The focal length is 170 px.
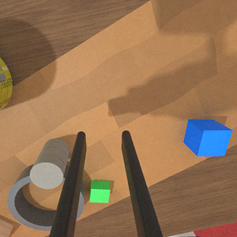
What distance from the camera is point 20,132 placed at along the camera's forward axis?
0.194 meters

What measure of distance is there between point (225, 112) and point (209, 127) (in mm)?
44

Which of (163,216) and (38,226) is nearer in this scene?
(38,226)

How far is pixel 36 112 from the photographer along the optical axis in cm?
18.9

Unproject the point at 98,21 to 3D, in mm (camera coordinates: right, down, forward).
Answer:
(-20, -94, 166)

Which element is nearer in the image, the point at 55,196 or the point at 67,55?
the point at 67,55

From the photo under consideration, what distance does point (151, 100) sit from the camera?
203 millimetres

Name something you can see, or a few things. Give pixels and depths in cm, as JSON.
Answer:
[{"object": "cylinder", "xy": [50, 164], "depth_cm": 16.0}, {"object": "block", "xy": [100, 191], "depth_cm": 22.1}]

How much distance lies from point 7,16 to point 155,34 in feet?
0.469

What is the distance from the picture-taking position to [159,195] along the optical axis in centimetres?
25.8

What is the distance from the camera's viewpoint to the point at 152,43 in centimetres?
18.1

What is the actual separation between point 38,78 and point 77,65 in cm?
4.4

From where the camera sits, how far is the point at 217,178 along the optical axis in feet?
0.853

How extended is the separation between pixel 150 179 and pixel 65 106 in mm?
153

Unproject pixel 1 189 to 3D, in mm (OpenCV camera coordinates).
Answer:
(-156, 94, 218)

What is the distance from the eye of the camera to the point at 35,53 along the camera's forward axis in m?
0.168

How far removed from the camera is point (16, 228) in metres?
0.245
